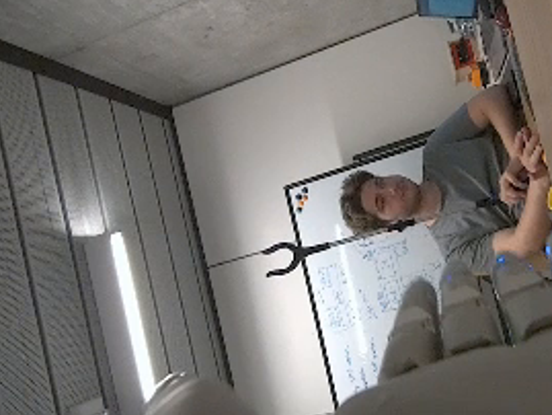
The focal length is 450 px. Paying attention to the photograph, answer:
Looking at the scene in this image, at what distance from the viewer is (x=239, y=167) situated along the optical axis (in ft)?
8.627

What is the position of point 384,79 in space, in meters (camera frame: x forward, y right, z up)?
(2.332, 0.578, 0.611)

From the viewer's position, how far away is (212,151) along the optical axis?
8.773 feet

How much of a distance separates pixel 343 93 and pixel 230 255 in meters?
1.051

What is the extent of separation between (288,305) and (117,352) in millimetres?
941

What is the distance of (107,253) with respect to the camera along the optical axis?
1998 mm

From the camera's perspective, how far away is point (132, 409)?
195.6 centimetres

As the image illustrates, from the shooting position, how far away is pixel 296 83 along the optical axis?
249.1cm

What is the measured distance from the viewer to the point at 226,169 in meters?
2.654

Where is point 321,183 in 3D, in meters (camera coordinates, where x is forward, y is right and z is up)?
(2.257, 0.239, 0.105)

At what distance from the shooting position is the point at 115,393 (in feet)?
6.483

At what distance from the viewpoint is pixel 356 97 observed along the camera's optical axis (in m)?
2.387

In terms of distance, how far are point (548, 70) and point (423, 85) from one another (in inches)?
79.43

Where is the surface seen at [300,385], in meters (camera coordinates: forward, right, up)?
(2.600, 0.157, -0.947)

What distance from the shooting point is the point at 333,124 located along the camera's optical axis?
2.436 m
